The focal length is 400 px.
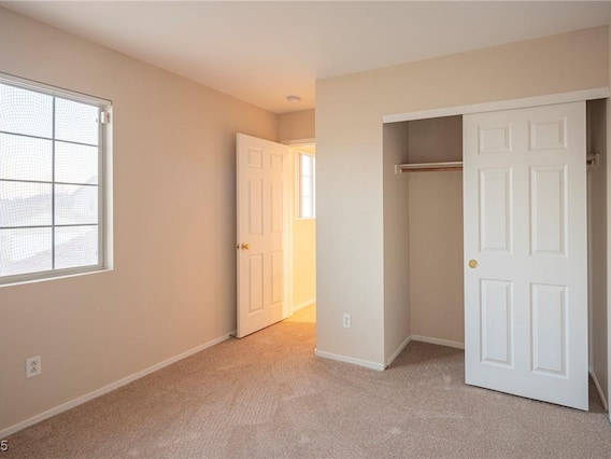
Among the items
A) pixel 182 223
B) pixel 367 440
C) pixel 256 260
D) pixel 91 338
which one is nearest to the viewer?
pixel 367 440

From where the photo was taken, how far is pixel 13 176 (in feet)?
7.81

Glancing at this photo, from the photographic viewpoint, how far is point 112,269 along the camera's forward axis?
9.61 feet

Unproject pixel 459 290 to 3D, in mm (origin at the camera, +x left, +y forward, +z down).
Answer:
(-1482, 3900, 585)

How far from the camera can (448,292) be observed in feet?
13.0

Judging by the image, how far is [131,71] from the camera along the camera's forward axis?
3071mm

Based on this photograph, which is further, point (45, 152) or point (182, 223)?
point (182, 223)

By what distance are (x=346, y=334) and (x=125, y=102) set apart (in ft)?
8.66

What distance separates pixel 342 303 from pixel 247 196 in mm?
1495

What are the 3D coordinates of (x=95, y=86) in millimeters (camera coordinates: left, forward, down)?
(1503, 2806, -1018)

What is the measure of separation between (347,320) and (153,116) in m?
2.39

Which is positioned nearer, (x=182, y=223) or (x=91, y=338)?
(x=91, y=338)

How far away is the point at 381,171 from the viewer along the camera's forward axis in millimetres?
3354

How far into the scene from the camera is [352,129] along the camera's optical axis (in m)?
3.47

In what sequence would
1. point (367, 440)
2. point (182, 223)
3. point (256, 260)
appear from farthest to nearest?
point (256, 260) > point (182, 223) > point (367, 440)

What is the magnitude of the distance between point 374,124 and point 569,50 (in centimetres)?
137

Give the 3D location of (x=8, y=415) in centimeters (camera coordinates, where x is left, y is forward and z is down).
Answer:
(176, 231, 110)

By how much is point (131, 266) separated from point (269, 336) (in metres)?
1.69

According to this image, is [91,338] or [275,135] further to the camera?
[275,135]

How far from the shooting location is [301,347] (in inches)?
153

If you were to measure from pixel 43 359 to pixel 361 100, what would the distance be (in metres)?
3.03

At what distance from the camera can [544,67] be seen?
2762mm

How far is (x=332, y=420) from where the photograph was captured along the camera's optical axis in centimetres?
255
